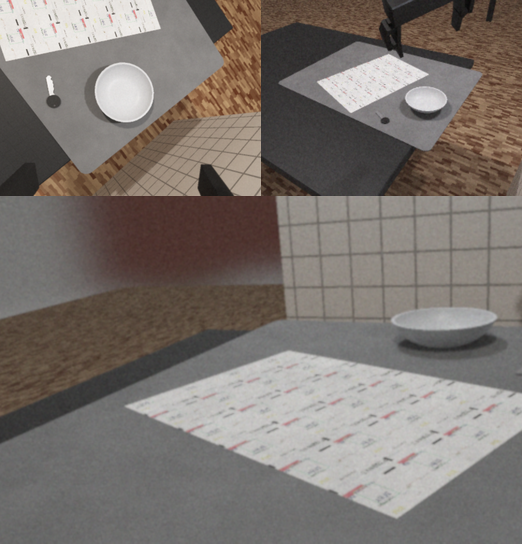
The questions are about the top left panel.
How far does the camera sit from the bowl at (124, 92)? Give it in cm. approximately 36.6 centimetres
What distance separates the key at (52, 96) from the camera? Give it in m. approximately 0.331 metres
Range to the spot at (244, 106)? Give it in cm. approximately 125.8 centimetres
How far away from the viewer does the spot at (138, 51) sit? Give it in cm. approximately 39.2 centimetres
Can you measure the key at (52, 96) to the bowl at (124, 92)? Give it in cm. approximately 12.6 centimetres
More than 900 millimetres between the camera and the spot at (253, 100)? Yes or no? yes
